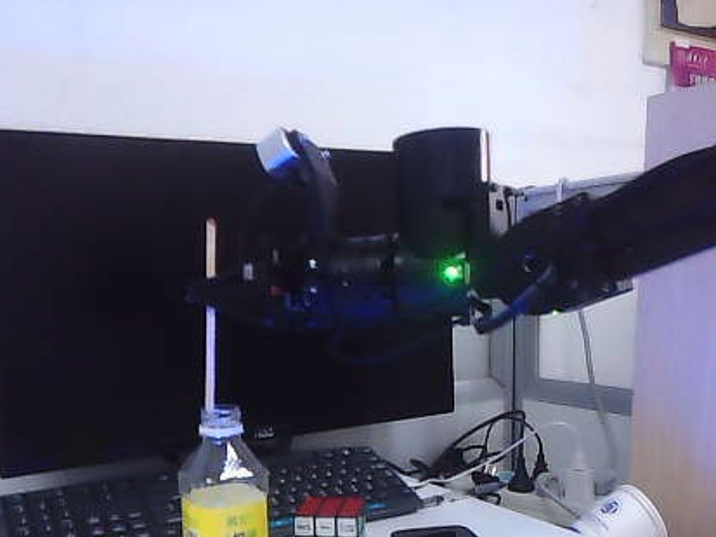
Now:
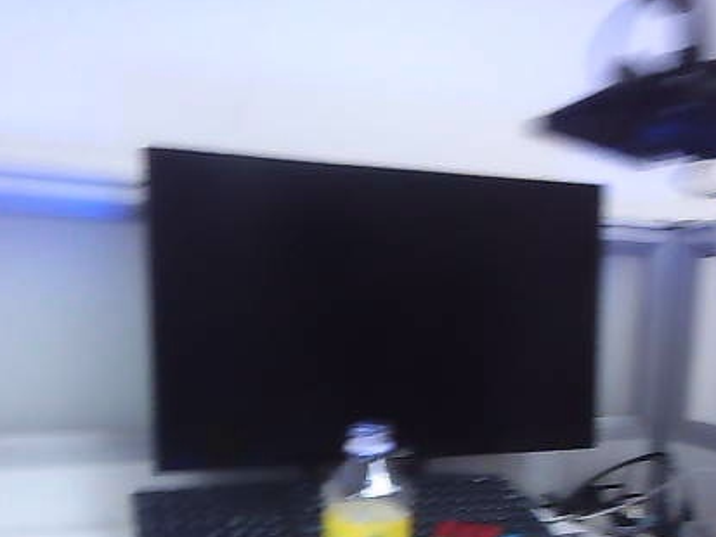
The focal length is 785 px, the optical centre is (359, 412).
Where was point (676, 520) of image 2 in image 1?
[533, 473]
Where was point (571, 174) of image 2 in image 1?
hidden
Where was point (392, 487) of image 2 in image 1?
[251, 469]
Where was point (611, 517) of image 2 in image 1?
[473, 476]
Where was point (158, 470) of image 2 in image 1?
[3, 474]
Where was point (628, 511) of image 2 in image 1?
[489, 469]
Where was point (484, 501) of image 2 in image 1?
[350, 473]
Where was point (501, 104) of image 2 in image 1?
[337, 77]
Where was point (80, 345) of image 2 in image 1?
out of view
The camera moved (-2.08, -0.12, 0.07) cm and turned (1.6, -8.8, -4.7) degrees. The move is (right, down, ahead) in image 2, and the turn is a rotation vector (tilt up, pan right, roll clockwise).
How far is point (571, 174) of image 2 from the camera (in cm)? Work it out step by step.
Match in image 1: hidden, so can't triangulate
Estimated depth ≈ 109.9 cm
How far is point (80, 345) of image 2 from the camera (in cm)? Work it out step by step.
Match in image 1: out of view, so can't triangulate
Estimated depth ≈ 87.2 cm
